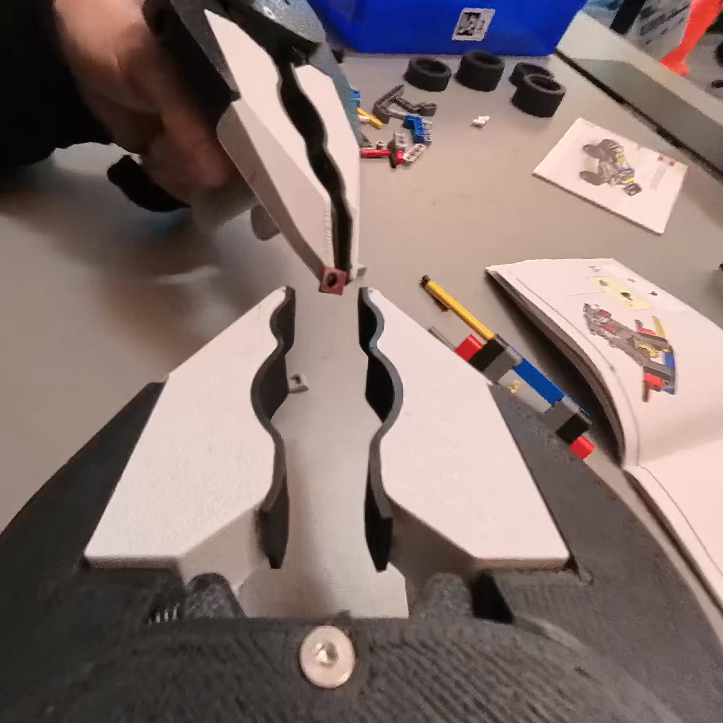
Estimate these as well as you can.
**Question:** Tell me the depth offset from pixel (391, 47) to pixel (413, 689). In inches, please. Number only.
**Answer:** -16.1

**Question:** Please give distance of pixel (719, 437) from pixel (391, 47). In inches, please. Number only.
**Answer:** 17.4

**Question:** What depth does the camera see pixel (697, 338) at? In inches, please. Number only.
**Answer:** 10.4

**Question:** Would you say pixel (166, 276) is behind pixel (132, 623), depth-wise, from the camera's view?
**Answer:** Yes.

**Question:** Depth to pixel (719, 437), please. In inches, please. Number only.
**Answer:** 9.9

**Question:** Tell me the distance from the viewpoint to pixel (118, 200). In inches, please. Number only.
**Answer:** 10.0

